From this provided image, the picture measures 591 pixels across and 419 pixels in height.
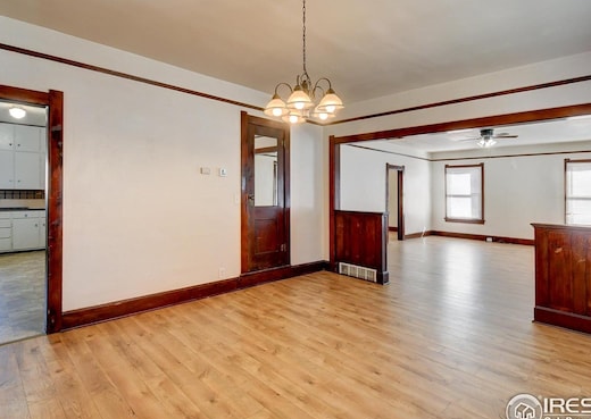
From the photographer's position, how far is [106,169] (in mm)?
3322

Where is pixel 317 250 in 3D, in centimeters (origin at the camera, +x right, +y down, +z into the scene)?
(37, 70, 576)

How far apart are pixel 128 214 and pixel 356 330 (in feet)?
8.70

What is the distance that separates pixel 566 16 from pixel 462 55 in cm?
90

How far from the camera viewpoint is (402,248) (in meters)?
8.28

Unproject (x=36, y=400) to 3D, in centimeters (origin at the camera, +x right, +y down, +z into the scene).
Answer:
(-165, 121, 206)

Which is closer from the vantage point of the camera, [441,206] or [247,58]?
[247,58]

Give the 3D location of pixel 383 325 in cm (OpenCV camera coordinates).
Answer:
(88, 117, 340)

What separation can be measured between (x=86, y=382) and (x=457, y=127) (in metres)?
4.68

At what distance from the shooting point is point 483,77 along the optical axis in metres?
4.11

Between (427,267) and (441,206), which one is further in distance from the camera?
(441,206)

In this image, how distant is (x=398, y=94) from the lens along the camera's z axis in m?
4.85

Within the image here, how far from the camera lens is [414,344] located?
298 cm

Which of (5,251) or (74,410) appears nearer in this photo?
(74,410)

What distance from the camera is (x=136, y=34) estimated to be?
9.99 ft

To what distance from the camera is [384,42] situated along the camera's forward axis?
10.8ft

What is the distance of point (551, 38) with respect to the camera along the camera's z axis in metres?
3.19

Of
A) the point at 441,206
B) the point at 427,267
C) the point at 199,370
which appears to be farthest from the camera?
the point at 441,206

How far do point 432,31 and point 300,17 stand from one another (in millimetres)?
1259

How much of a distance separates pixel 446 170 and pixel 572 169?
2972 millimetres

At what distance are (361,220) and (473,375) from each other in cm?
300

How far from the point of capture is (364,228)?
17.3 ft

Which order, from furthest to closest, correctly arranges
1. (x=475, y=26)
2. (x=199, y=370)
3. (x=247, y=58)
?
(x=247, y=58) > (x=475, y=26) > (x=199, y=370)
